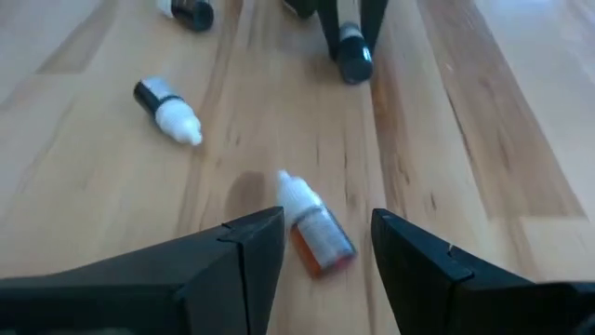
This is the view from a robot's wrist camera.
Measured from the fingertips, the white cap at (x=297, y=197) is two centimetres away.
